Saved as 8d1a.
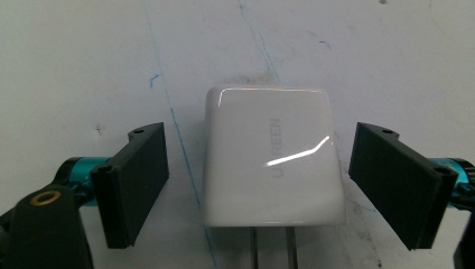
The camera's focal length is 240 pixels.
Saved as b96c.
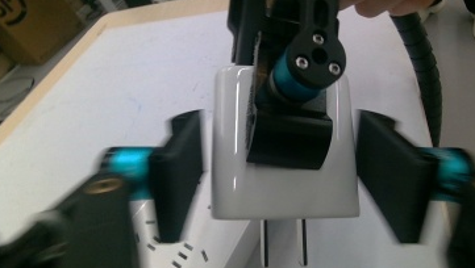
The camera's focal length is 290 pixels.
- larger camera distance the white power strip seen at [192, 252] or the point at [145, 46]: point at [145, 46]
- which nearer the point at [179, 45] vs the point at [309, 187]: point at [309, 187]
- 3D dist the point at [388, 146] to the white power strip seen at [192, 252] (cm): 15.3
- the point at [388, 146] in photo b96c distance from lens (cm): 7.7
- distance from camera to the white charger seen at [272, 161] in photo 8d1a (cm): 7.8
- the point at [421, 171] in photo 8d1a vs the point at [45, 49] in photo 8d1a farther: point at [45, 49] in photo 8d1a
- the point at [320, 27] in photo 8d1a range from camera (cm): 14.0
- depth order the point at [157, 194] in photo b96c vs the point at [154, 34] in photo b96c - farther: point at [154, 34] in photo b96c
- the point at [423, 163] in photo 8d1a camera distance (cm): 6.4
